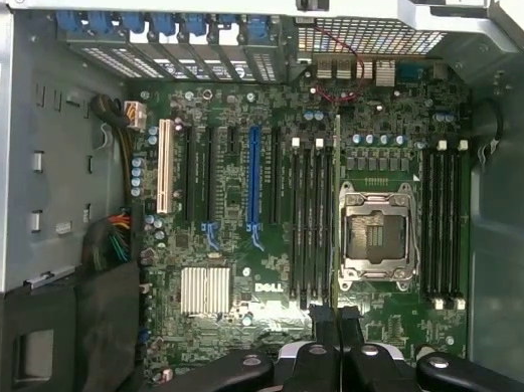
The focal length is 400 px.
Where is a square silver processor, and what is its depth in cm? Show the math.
Location: (379, 249)
Edge pixels: (378, 281), (379, 192)
Apparent span = sqrt((379 - 378)^2 + (281 - 192)^2) = 89 px
Actual span ≈ 8.3 cm
Distance from the camera = focal length * actual span / apparent span = 400 * 8.3 / 89 = 37.3 cm
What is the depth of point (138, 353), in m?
0.359
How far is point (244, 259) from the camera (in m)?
0.372
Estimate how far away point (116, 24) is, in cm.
26.3
